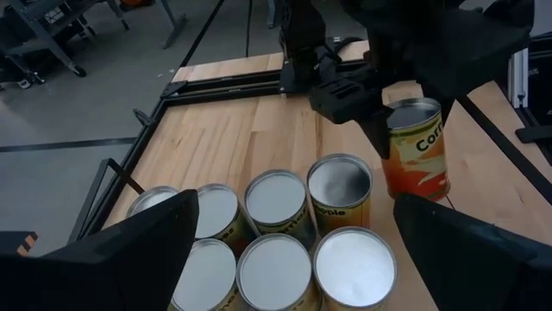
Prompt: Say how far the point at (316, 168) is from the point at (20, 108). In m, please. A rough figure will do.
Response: 4.3 metres

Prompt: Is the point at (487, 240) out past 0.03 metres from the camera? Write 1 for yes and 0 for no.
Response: 1

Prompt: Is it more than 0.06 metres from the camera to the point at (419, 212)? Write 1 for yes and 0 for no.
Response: 1

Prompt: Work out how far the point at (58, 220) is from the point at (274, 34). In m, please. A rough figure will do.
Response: 2.5 metres

